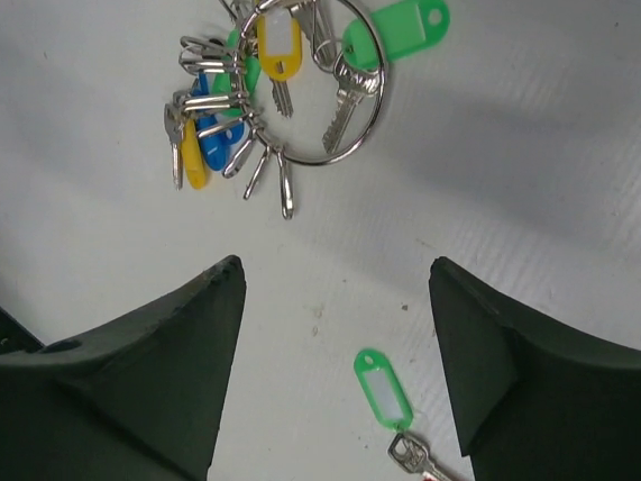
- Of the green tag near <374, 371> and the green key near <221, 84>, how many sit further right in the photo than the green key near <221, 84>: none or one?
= one
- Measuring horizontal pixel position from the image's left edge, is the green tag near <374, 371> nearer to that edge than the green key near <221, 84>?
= no
